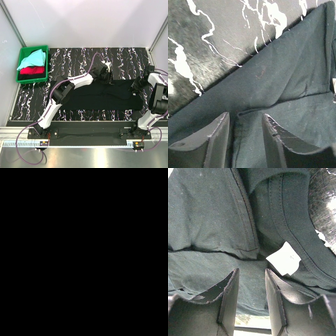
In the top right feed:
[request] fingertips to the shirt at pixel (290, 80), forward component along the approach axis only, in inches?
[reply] Still 2.4 in.
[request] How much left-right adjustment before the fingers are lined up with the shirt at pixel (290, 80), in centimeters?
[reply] About 5.6 cm to the right, I think.
